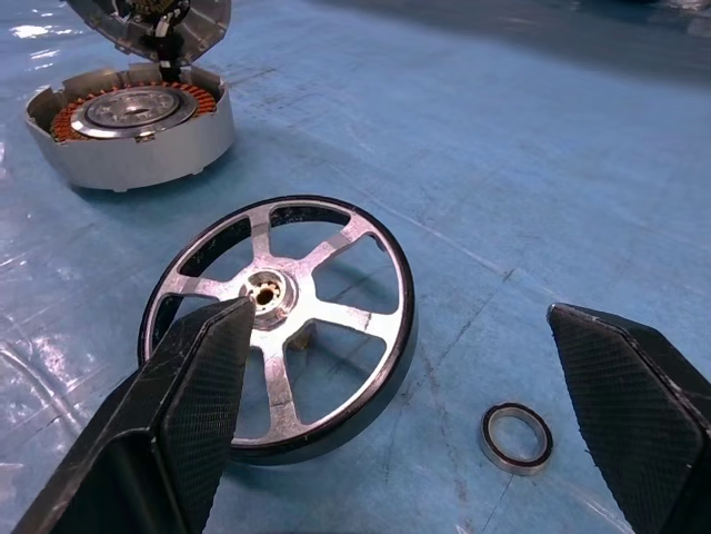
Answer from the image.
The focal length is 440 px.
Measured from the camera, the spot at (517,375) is 14 centimeters away.
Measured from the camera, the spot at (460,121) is 27 centimeters away.
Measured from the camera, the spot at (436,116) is 28 centimeters away.
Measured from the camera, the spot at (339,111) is 28 centimeters away.
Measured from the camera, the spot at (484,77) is 32 centimeters away.
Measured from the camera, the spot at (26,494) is 12 centimeters away.
